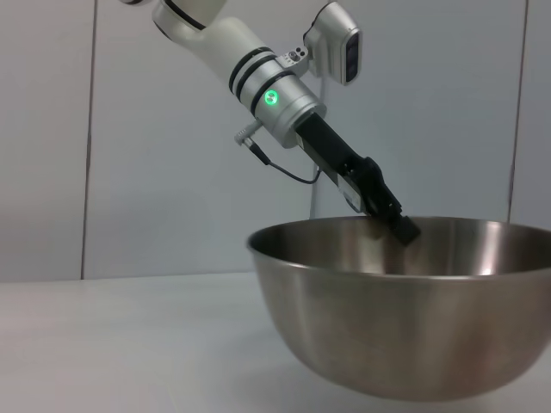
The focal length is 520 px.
Input: Give me the depth of pixel <214, 393>.
Output: Approximately 396 mm.
Input: What is the depth value of pixel <91, 213>?
Output: Approximately 781 mm.
Input: So which is further, pixel <147, 365> or pixel <201, 335>?
Output: Pixel <201, 335>.
Input: whether pixel <62, 291> is farther from the viewer than pixel <152, 347>
Write 1 for yes and 0 for no.
Output: 1
Input: Find the distance between pixel <89, 350> and the camera.
Output: Approximately 470 mm.
